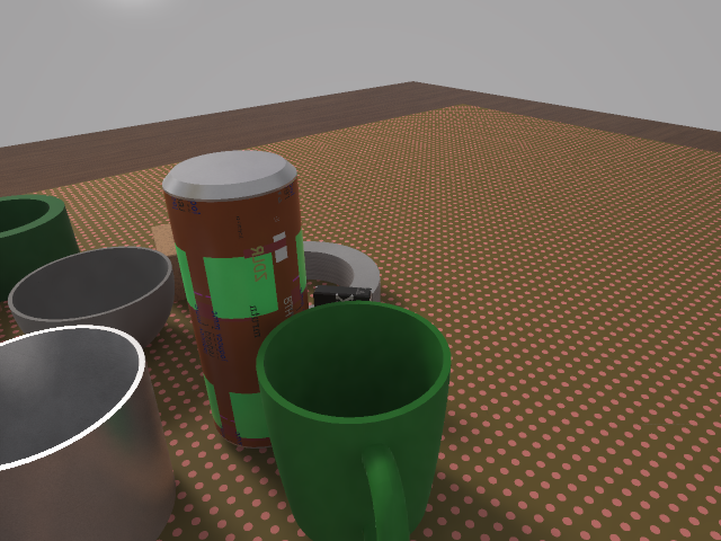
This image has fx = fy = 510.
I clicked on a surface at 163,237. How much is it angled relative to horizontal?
0 deg

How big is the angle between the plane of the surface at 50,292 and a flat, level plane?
77 deg

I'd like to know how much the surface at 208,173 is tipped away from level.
0 deg

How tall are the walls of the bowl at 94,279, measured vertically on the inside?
1.7 inches

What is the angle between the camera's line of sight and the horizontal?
29 deg

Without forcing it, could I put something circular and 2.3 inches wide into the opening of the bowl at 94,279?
yep

